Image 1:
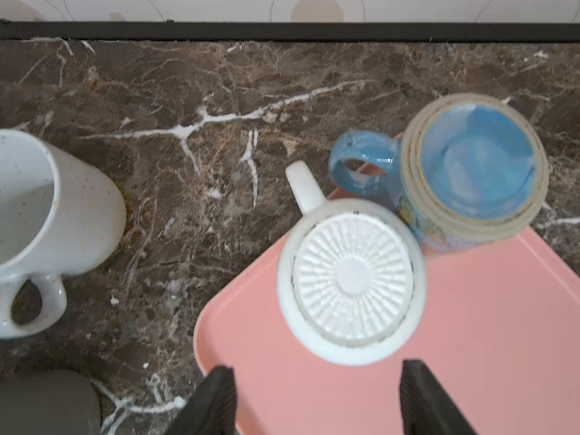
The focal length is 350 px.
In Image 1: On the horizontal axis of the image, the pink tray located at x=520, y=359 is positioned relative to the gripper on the right.
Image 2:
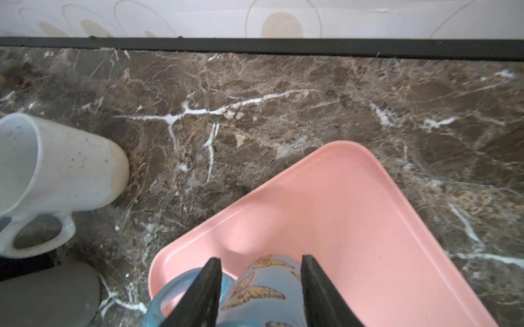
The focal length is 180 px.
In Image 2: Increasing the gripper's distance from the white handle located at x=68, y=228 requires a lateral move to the right.
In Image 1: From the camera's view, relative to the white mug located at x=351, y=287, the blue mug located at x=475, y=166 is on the right.
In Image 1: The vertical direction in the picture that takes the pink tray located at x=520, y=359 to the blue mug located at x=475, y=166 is up.
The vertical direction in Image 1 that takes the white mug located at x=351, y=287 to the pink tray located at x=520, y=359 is down.
